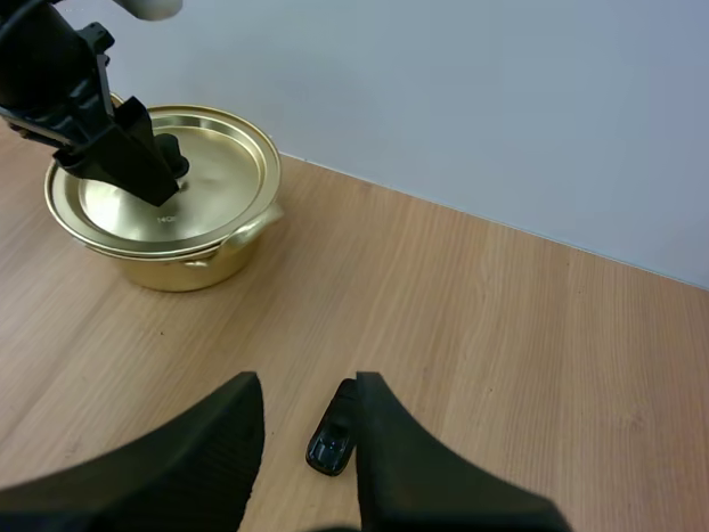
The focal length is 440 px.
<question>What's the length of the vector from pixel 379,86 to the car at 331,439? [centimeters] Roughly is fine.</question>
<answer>Roughly 29 centimeters.</answer>
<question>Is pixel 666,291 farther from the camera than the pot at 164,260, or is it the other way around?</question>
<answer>Pixel 666,291 is further away.</answer>
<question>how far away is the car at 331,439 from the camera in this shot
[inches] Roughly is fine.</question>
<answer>Looks like 11 inches.</answer>
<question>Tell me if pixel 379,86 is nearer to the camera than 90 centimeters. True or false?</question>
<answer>true</answer>
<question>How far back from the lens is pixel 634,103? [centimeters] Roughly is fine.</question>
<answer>32 centimeters, roughly.</answer>
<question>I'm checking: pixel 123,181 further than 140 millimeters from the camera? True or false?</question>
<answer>true</answer>
